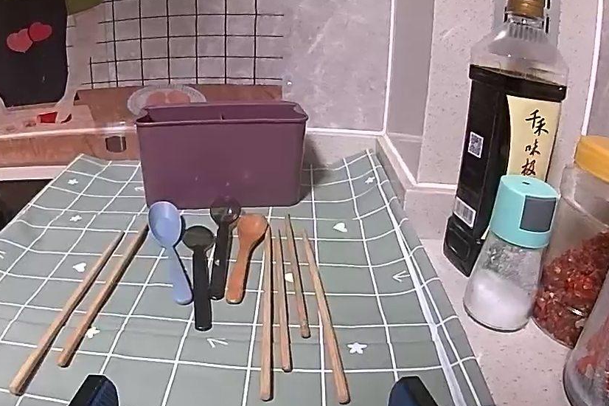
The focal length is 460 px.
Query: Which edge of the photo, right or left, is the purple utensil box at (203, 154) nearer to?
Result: Left
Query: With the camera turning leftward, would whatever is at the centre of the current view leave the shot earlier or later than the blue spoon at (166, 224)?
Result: Earlier
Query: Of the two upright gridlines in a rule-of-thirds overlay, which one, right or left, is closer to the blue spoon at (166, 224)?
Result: Left
